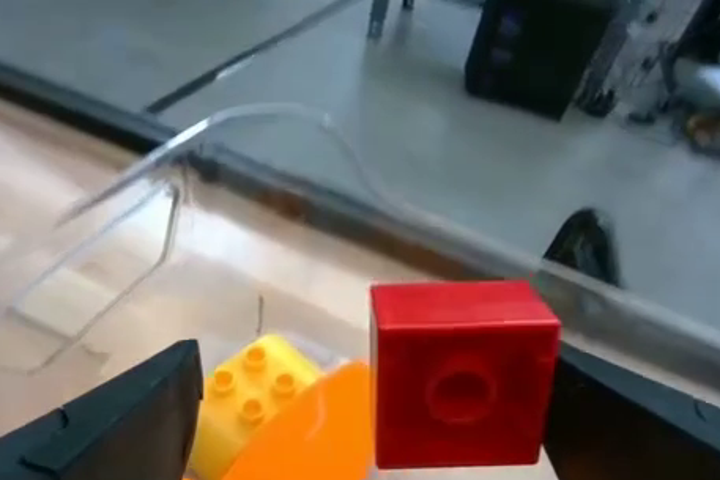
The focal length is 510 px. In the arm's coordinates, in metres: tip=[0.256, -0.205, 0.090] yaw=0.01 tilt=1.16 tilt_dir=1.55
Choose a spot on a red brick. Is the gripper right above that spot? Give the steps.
Red brick: at (463, 375)
Where the gripper would land: (374, 364)
Error right in the picture: about 0.011 m
Error up in the picture: about -0.015 m
Picture right, in the arm's axes = (cos(yaw), sin(yaw)) = (cos(0.01), sin(0.01)) = (1.000, 0.010)
Picture up, in the arm's axes = (-sin(yaw), cos(yaw)) = (-0.010, 1.000)
Move = error right * picture right + error up * picture up = 0.011 * (1.000, 0.010) + (-0.015) * (-0.010, 1.000) = (0.011, -0.015) m
Goal = tip + move = (0.256, -0.205) + (0.011, -0.015) = (0.267, -0.220) m
Length of the move = sqrt(0.011^2 + (-0.015)^2) = 0.019 m
Lined up (within 0.02 m)? 0.019 < 0.02, so yes
